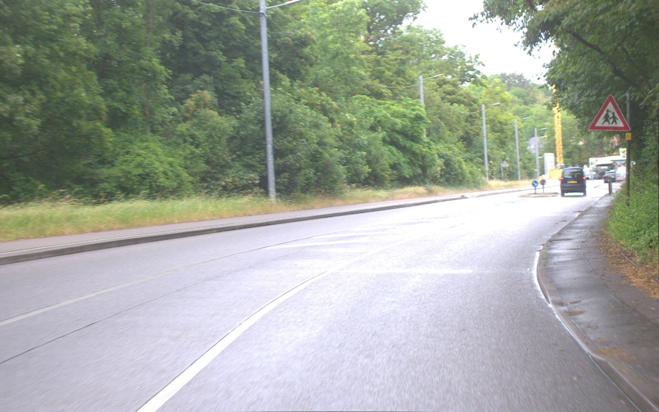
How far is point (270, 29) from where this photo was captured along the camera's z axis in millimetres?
54469

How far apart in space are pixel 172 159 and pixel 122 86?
11.3 ft

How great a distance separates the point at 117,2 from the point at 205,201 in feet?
30.1

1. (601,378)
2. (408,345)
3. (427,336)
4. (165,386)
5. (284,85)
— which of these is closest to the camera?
(165,386)

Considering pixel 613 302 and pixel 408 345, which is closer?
pixel 408 345

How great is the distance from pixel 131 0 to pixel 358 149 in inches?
961

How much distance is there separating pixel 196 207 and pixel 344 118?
26.9m

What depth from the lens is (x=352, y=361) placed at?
33.7 ft

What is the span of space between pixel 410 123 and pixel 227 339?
220 ft

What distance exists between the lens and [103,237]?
28.0 metres

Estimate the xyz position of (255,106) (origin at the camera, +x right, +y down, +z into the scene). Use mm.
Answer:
(-3095, -4071, 50886)

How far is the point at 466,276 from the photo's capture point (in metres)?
18.6

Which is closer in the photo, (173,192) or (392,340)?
(392,340)

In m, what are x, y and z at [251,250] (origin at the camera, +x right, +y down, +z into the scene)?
(-1.56, 1.00, 24.29)

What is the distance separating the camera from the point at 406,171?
77.8 m

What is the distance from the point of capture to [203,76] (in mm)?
50639

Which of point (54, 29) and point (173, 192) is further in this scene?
point (173, 192)

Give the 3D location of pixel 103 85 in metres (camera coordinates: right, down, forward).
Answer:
(-7.97, -4.11, 41.87)

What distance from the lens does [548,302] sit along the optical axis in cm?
1514

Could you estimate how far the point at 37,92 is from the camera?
43101mm

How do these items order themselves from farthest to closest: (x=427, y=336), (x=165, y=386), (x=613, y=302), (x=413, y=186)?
(x=413, y=186), (x=613, y=302), (x=427, y=336), (x=165, y=386)

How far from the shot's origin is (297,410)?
26.7ft

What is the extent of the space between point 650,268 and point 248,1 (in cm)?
3684
